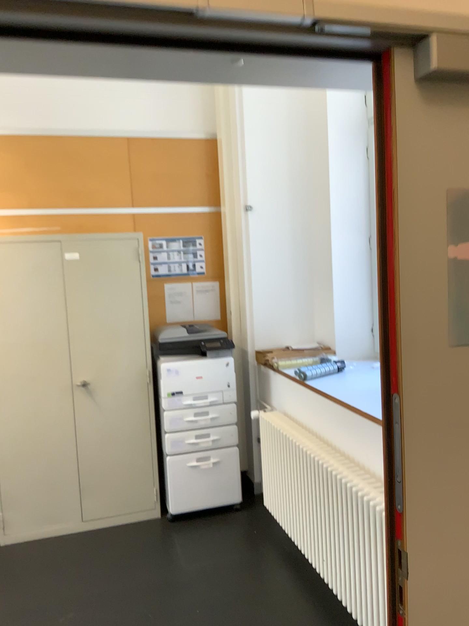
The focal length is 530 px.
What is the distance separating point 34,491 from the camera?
3289 millimetres

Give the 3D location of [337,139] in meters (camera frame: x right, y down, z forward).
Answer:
(0.71, -1.14, 3.59)

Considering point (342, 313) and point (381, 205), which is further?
point (342, 313)

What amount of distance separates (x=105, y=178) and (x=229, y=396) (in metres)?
1.79

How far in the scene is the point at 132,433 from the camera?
343 cm

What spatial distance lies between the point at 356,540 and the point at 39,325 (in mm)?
2189

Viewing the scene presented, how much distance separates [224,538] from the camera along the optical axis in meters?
3.16

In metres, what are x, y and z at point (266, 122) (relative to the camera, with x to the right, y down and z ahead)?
(0.23, -1.29, 3.68)

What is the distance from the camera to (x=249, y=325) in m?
3.78

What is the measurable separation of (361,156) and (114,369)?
2159 mm

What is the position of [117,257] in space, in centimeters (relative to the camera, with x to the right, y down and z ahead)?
(-74, -31, 334)

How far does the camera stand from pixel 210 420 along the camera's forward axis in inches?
136

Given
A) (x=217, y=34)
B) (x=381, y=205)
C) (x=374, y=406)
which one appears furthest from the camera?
(x=374, y=406)

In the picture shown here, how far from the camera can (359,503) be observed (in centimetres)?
212

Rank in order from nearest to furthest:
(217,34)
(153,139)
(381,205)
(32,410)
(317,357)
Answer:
(217,34) < (381,205) < (32,410) < (317,357) < (153,139)

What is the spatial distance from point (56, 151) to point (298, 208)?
5.74ft

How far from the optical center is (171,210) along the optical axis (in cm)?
393

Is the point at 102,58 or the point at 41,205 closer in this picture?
the point at 102,58

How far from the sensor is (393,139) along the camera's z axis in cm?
95

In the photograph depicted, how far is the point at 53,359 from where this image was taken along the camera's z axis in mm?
3275

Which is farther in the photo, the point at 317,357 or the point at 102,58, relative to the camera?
the point at 317,357

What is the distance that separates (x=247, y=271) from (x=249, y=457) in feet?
4.22

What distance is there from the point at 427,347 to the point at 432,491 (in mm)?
283
